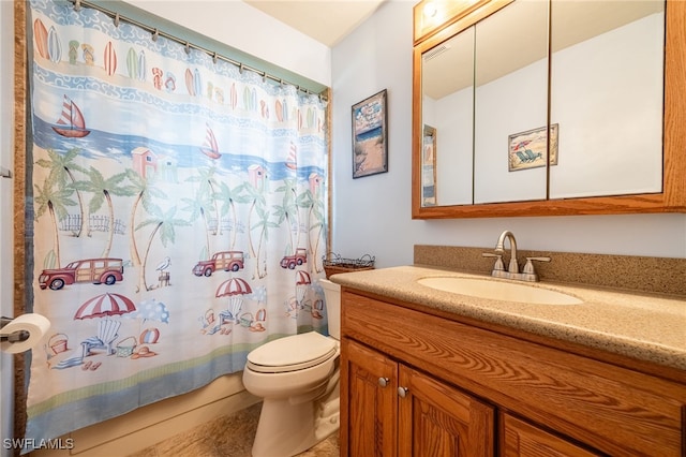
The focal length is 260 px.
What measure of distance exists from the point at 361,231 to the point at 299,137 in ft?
2.51

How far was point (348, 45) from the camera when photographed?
5.82 ft

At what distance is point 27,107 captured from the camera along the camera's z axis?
102 centimetres

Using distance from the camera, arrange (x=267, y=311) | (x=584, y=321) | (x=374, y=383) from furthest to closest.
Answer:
(x=267, y=311), (x=374, y=383), (x=584, y=321)

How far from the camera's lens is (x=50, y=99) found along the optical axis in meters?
1.05

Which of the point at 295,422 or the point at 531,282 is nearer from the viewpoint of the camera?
the point at 531,282

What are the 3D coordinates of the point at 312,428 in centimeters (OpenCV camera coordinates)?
(-15, 101, 133)

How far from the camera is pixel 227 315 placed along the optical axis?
147 cm

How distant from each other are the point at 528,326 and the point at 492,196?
697mm

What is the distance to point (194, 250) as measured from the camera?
137 cm

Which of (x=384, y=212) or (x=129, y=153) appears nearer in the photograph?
(x=129, y=153)

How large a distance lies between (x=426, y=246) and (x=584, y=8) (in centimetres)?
103

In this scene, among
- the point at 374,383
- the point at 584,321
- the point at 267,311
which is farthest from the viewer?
the point at 267,311

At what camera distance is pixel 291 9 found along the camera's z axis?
1.56m

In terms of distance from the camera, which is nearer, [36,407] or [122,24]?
[36,407]

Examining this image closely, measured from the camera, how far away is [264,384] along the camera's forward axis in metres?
1.14

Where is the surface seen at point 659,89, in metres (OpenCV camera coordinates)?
(0.91, -0.40, 0.75)

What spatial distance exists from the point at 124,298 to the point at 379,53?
1.87 meters

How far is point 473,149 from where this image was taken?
1176 millimetres

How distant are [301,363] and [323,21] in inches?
78.1

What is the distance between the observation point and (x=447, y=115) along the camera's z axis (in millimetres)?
1251

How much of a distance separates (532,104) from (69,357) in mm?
2103

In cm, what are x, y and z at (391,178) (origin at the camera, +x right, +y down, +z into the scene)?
(28, -29, 152)
